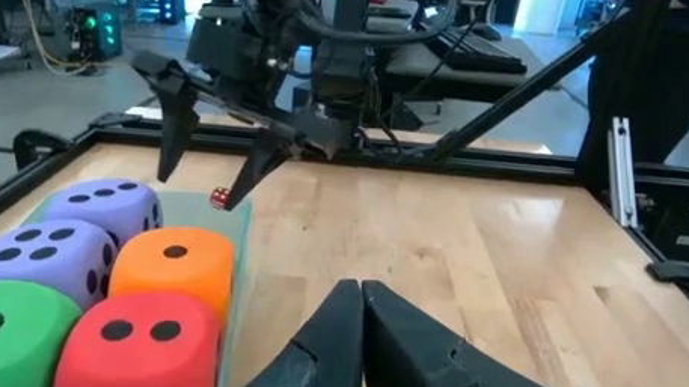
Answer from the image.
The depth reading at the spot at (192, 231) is 0.365 metres.
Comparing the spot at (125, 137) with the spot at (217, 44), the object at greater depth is the spot at (125, 137).
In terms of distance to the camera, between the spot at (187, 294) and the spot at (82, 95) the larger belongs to the spot at (82, 95).
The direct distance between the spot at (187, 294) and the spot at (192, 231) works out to 0.081 metres.
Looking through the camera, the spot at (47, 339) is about 0.246 metres away.
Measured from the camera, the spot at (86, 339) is 0.249 metres away.
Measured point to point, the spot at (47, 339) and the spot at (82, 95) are 3.828 metres apart.
